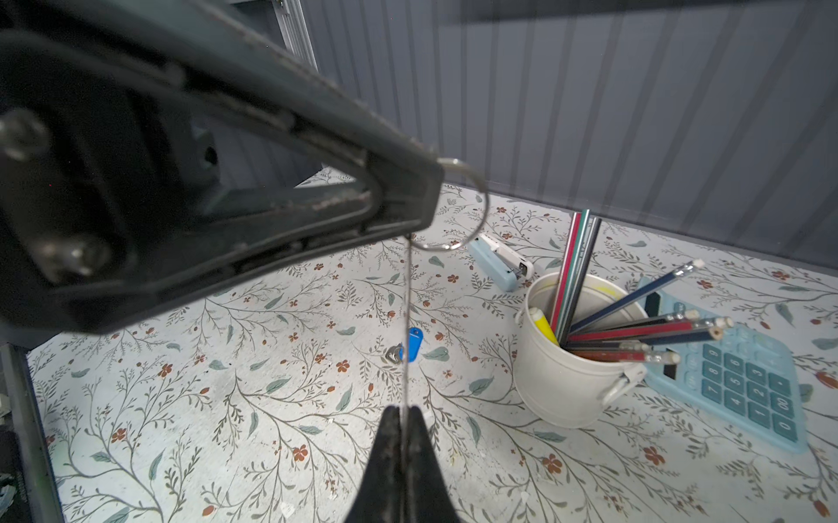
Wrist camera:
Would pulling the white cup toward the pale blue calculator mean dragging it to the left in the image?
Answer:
no
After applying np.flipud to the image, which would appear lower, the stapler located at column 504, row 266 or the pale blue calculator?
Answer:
the stapler
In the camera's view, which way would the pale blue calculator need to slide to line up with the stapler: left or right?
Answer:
left
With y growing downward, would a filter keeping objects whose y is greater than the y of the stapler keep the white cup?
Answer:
yes
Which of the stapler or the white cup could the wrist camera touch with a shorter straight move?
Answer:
the white cup
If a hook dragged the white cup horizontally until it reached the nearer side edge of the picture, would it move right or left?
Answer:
right
